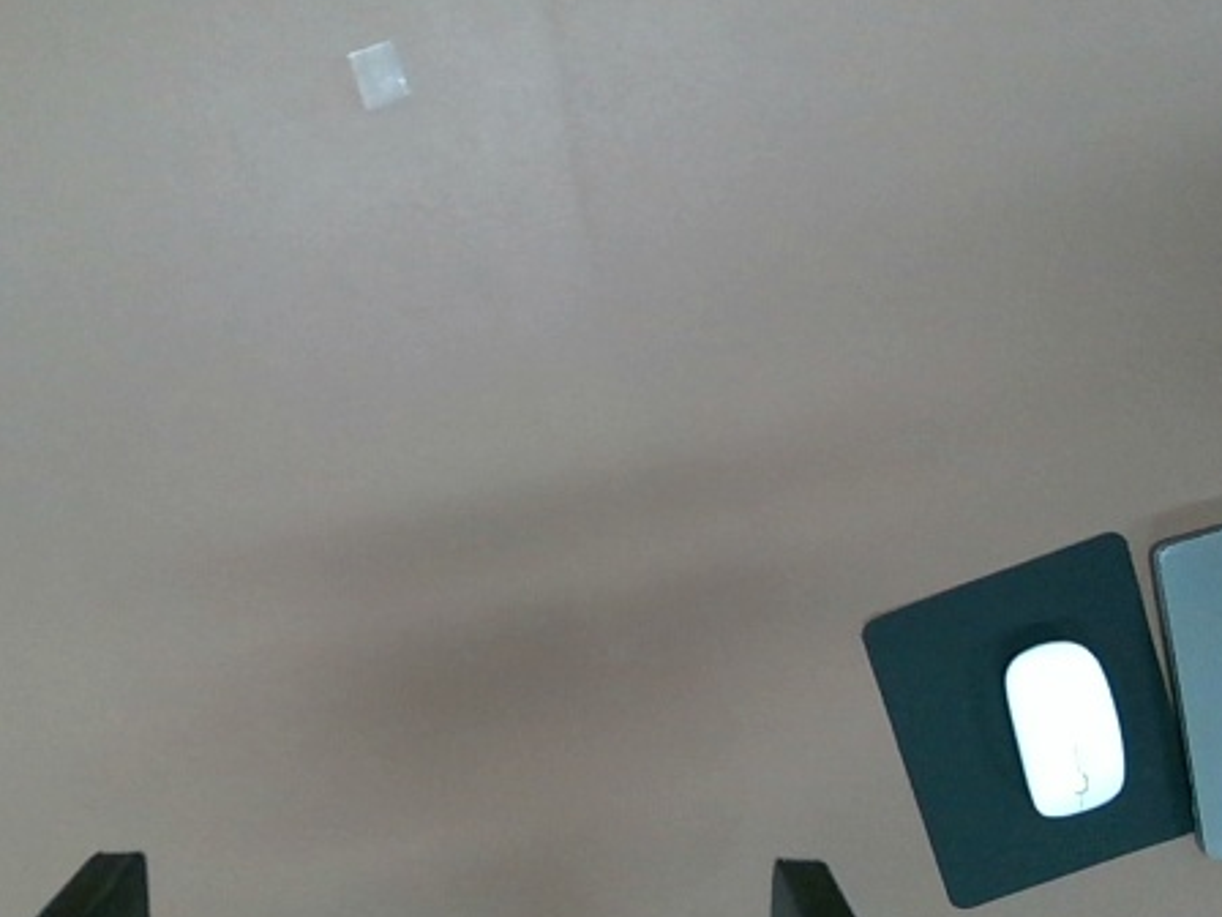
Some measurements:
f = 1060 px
- Let's figure out how wide the mouse located at (1056, 686) is.
A) 6.0 centimeters
B) 1.6 centimeters
C) 3.1 centimeters
- A)
